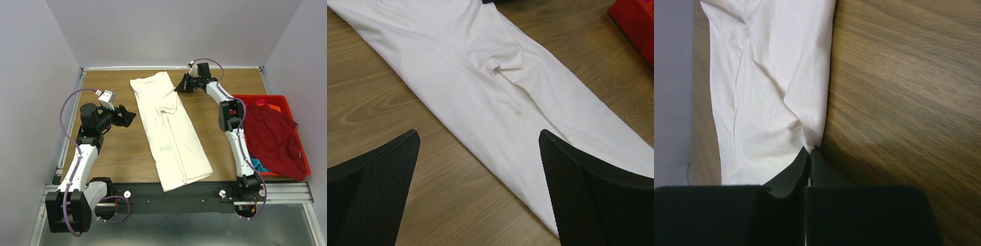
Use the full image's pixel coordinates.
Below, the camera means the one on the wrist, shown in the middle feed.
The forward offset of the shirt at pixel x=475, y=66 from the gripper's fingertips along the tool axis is 20.6 cm.
